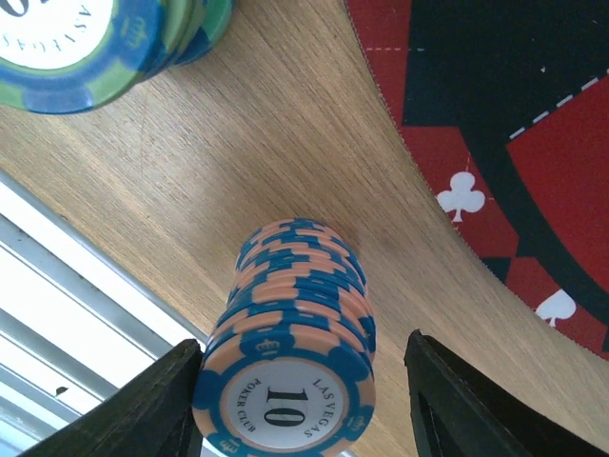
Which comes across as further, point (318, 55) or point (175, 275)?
point (175, 275)

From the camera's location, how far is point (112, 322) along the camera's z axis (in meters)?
0.13

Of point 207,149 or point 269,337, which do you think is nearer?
point 269,337

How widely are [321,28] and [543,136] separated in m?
0.07

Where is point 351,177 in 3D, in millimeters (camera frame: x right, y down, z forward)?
(14, -16, 114)

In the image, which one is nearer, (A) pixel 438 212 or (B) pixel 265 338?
(B) pixel 265 338

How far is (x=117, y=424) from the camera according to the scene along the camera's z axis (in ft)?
0.19

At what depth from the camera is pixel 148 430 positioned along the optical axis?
60mm

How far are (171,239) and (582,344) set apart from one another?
0.15 metres

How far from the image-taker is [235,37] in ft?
0.32

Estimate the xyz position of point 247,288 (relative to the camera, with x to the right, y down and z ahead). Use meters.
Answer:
(-0.014, 0.014, 0.089)

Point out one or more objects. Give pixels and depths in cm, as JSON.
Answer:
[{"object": "metal rail", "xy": [67, 287], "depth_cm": 12.4}]

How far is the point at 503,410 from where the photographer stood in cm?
5.8

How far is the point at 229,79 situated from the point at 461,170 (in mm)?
73

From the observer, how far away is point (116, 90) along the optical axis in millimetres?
61

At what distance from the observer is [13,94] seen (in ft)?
0.20

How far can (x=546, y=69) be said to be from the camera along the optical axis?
103 millimetres

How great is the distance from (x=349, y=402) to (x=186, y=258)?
7.1 cm
